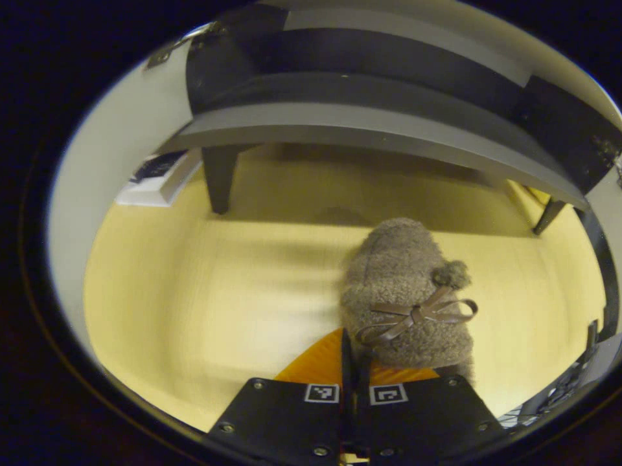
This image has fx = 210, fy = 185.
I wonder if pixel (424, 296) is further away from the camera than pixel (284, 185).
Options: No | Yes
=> No
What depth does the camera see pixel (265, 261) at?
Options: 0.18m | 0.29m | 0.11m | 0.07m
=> 0.18m
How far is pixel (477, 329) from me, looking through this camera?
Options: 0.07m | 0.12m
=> 0.12m
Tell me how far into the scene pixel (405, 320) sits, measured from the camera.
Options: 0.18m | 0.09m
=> 0.09m
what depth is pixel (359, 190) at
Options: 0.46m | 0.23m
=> 0.23m
